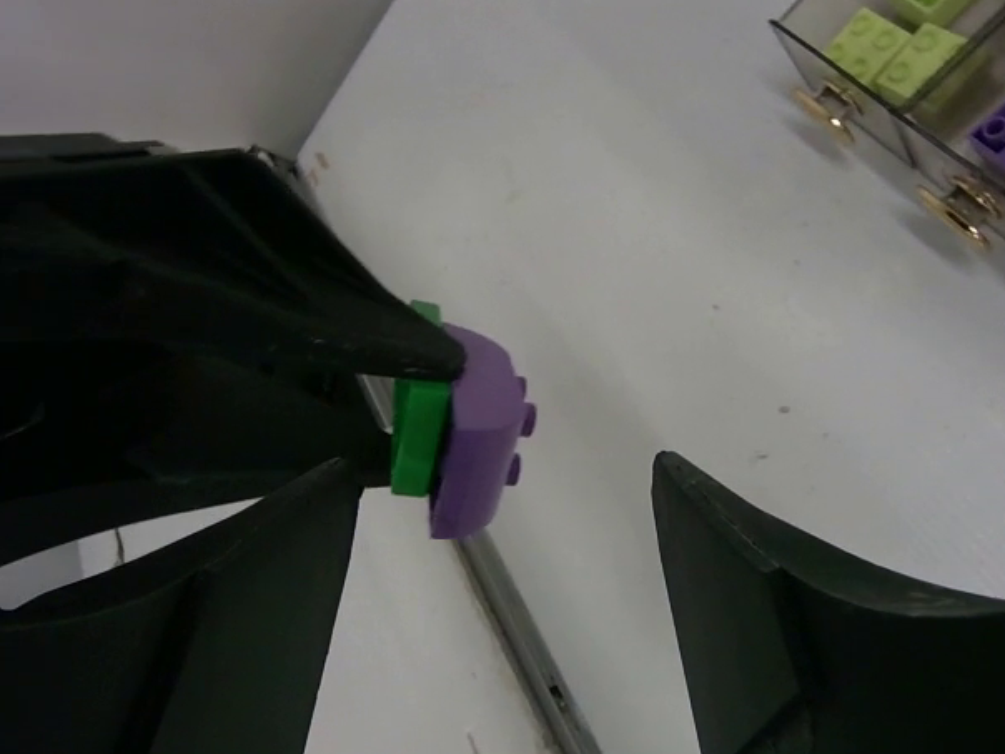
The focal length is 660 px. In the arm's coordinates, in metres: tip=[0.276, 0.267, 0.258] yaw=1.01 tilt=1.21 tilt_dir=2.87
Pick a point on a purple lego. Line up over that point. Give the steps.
Purple lego: pixel (493, 413)
Where the gripper would land: (799, 508)
Error right in the image ~ -0.006 m
Error up in the image ~ 0.014 m
Image right, in the arm's axes = (cos(yaw), sin(yaw)) = (cos(1.01), sin(1.01)) = (0.532, 0.847)
Image up, in the arm's axes = (-sin(yaw), cos(yaw)) = (-0.847, 0.532)
Move = error right * image right + error up * image up = -0.006 * (0.532, 0.847) + 0.014 * (-0.847, 0.532) = (-0.015, 0.002) m
New position = tip + move = (0.276, 0.267) + (-0.015, 0.002) = (0.261, 0.269) m
Distance to move = sqrt((-0.015)**2 + 0.002**2) = 0.015 m
Lined up before moving (within 0.02 m)? 0.015 < 0.02, so yes
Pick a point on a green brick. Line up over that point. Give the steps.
Green brick: pixel (869, 42)
Where the gripper would land: (799, 508)
Error right in the image ~ 0.065 m
Error up in the image ~ 0.220 m
Image right, in the arm's axes = (cos(yaw), sin(yaw)) = (cos(1.01), sin(1.01)) = (0.532, 0.847)
Image up, in the arm's axes = (-sin(yaw), cos(yaw)) = (-0.847, 0.532)
Move = error right * image right + error up * image up = 0.065 * (0.532, 0.847) + 0.220 * (-0.847, 0.532) = (-0.152, 0.172) m
New position = tip + move = (0.276, 0.267) + (-0.152, 0.172) = (0.124, 0.439) m
Distance to move = sqrt((-0.152)**2 + 0.172**2) = 0.230 m
Lined up before moving (within 0.02 m)? 0.230 >= 0.02, so no
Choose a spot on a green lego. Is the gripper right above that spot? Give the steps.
Green lego: pixel (920, 12)
Where the gripper would land: (799, 508)
Error right in the image ~ 0.088 m
Error up in the image ~ 0.222 m
Image right, in the arm's axes = (cos(yaw), sin(yaw)) = (cos(1.01), sin(1.01)) = (0.532, 0.847)
Image up, in the arm's axes = (-sin(yaw), cos(yaw)) = (-0.847, 0.532)
Move = error right * image right + error up * image up = 0.088 * (0.532, 0.847) + 0.222 * (-0.847, 0.532) = (-0.141, 0.193) m
New position = tip + move = (0.276, 0.267) + (-0.141, 0.193) = (0.135, 0.460) m
Distance to move = sqrt((-0.141)**2 + 0.193**2) = 0.239 m
Lined up (within 0.02 m)? 0.239 >= 0.02, so no
